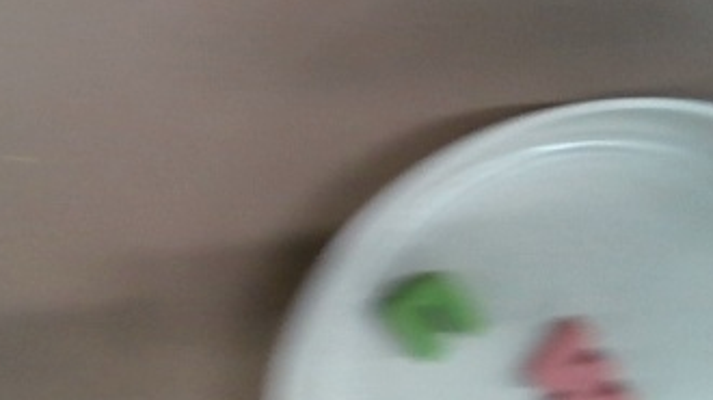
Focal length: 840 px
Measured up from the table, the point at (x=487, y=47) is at 0.0 centimeters.
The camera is 24.6 centimeters above the table.
